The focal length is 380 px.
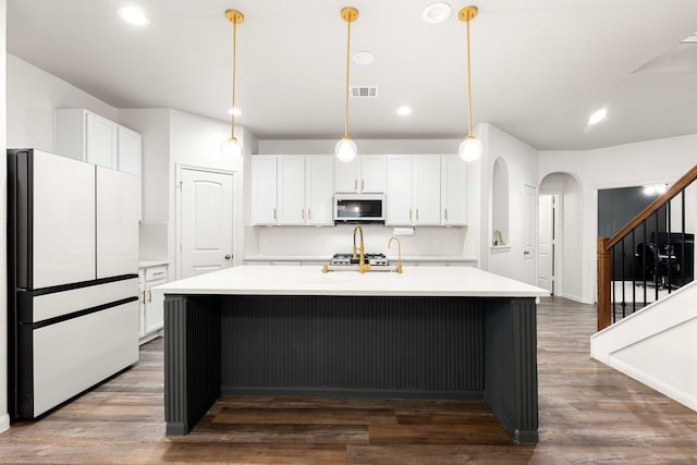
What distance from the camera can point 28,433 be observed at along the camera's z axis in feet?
7.15

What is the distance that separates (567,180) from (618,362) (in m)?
4.37

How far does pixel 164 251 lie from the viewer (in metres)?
4.26

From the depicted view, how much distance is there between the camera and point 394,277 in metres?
2.60

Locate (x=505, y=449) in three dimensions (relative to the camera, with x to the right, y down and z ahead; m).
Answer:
(0.84, 1.15, 2.02)

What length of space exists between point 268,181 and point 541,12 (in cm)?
378

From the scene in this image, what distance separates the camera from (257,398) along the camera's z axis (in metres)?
2.62

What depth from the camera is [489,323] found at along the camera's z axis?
94.5 inches

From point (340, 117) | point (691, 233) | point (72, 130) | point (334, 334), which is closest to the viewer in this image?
point (334, 334)

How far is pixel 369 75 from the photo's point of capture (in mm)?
3426

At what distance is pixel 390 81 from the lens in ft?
11.6

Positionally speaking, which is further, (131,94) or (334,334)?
(131,94)

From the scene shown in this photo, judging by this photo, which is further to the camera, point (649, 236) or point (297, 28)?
point (649, 236)

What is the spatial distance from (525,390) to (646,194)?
922 cm

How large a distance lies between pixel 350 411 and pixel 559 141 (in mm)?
5201

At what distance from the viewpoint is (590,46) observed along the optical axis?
9.50 ft

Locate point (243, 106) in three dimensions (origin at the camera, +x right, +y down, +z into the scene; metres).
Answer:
(-1.18, -1.41, 4.24)

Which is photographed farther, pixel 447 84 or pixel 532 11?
pixel 447 84

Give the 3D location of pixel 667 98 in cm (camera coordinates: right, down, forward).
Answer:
(340, -143, 404)

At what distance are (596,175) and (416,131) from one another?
11.0 ft

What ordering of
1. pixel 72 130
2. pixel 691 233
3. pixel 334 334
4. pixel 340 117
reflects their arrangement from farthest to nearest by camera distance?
pixel 691 233
pixel 340 117
pixel 72 130
pixel 334 334

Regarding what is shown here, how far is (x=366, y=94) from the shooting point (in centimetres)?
384

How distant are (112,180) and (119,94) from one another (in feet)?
4.67
